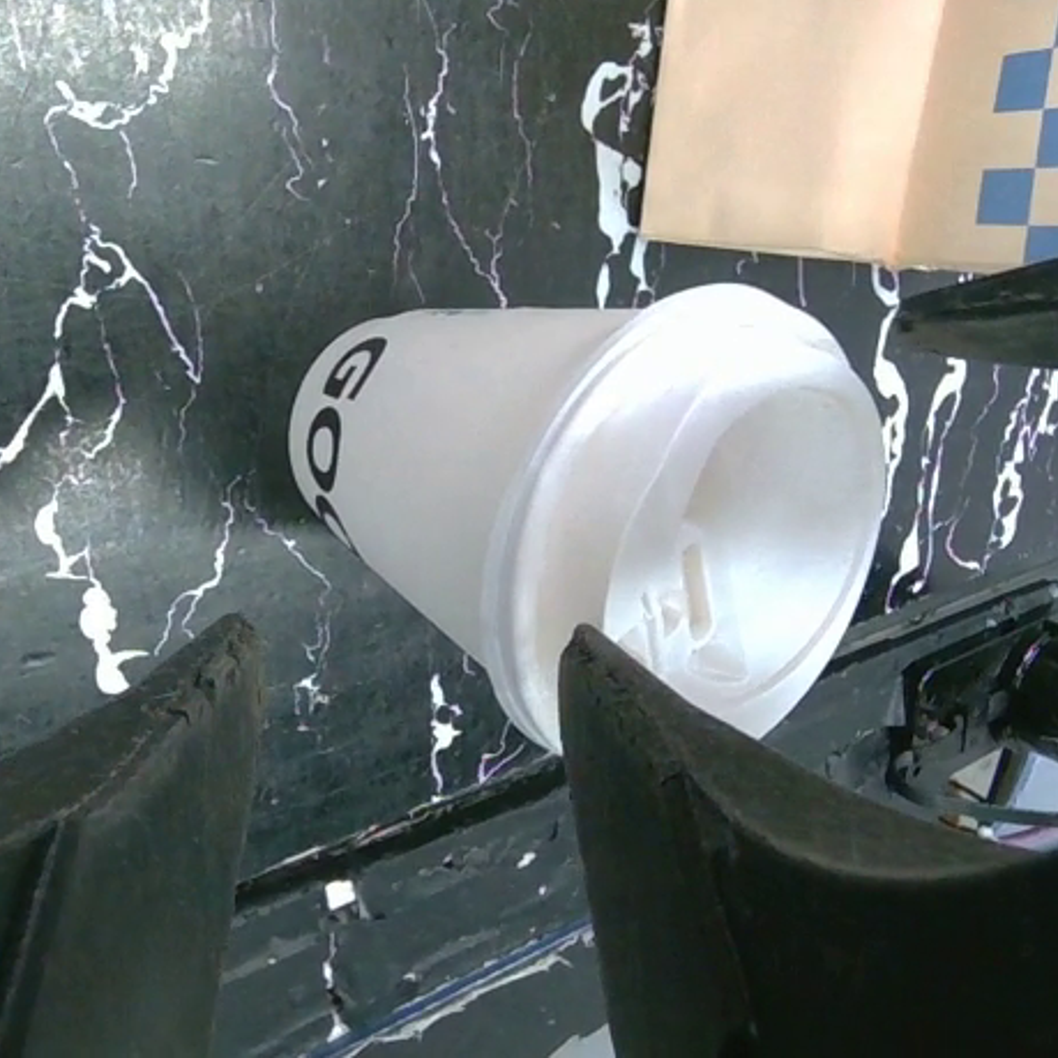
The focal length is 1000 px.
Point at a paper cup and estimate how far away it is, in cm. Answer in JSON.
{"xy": [607, 469], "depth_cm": 15.2}
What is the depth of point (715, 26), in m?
0.270
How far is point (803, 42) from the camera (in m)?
0.253
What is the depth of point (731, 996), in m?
0.066
